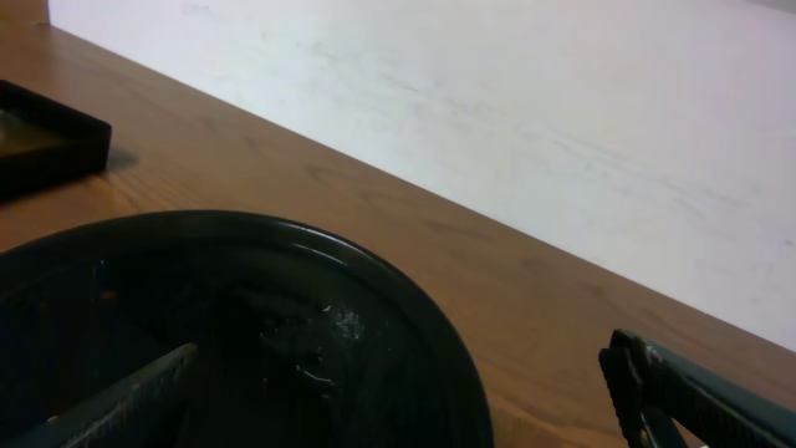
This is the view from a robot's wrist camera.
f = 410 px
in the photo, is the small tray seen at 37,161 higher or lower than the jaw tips In the photo, the small tray seen at 37,161 appears higher than the jaw tips.
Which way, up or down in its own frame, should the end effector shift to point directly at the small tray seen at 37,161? In the tool frame, pointing straight at the small tray seen at 37,161 requires the gripper to move down.
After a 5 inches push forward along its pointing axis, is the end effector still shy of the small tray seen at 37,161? yes
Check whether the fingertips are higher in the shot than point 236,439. Yes.
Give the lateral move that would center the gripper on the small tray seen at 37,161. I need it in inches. The side offset from the fingertips to the small tray seen at 37,161 works out to 12.9 inches left.
